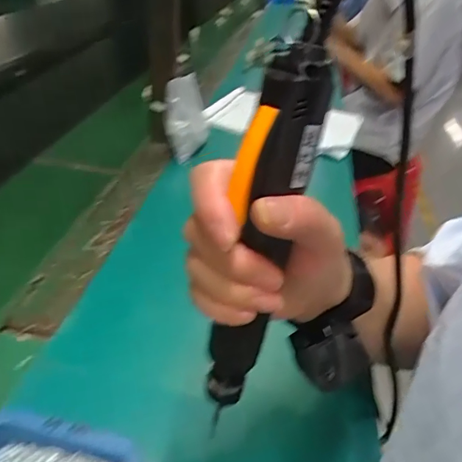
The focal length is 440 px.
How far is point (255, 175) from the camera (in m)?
0.204
